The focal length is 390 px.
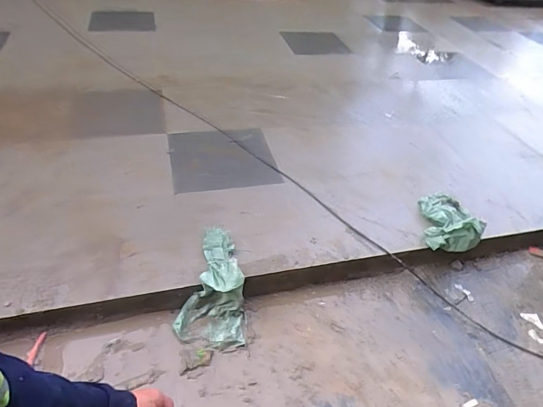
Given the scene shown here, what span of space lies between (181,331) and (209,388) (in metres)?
0.254

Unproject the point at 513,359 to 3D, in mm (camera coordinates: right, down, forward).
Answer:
(985, 637, 1536)

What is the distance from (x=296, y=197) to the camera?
2026 mm

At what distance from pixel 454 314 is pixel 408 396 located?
465 millimetres

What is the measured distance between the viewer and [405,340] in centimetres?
157.3

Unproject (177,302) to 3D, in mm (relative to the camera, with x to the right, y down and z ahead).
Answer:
(-380, 402, 1569)

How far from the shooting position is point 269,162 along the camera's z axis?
233.6cm

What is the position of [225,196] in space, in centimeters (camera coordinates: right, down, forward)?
(-22.6, -3.6, 194.1)

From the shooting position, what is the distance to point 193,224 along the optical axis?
1818 millimetres

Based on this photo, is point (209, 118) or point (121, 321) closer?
point (121, 321)

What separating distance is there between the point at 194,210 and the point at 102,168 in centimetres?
53.8

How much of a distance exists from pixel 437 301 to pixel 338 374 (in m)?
0.601

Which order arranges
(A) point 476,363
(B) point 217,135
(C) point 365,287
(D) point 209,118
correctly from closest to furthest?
(A) point 476,363 < (C) point 365,287 < (B) point 217,135 < (D) point 209,118

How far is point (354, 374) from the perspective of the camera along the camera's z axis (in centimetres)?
146.2

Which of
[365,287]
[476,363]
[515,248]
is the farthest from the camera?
[515,248]

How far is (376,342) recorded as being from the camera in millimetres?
1558

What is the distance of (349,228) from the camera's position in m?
1.909

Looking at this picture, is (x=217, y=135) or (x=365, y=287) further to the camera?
(x=217, y=135)

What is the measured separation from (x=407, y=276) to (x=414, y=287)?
0.061 metres

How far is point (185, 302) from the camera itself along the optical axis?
61.85 inches

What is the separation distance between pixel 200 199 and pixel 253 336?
71.9 cm

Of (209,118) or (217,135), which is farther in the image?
(209,118)

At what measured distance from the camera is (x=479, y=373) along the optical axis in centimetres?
148.6
